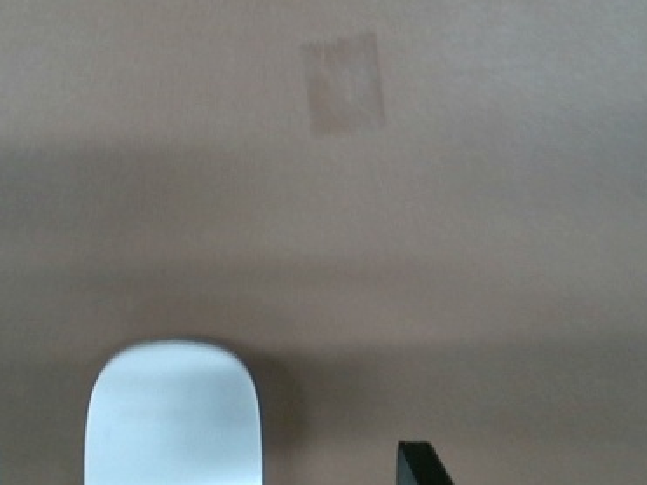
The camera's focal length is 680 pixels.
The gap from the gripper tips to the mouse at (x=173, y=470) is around 6.5 cm.
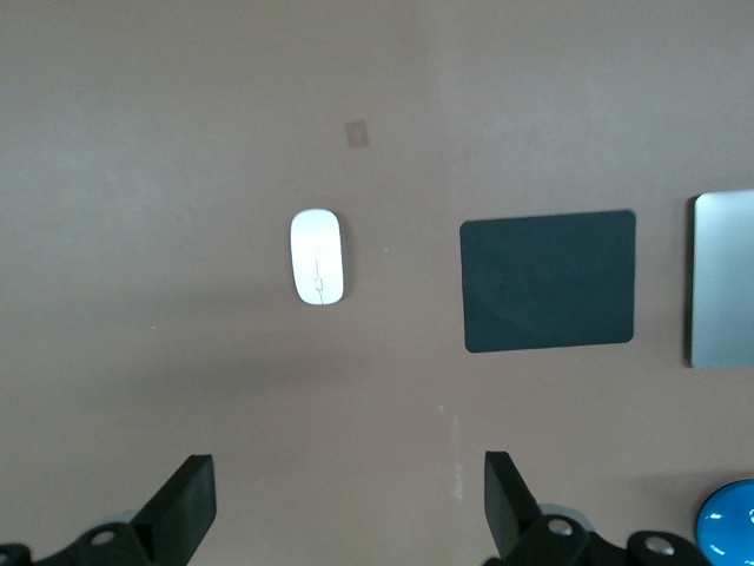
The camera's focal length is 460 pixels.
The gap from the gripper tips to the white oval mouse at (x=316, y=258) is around 39.3 cm.
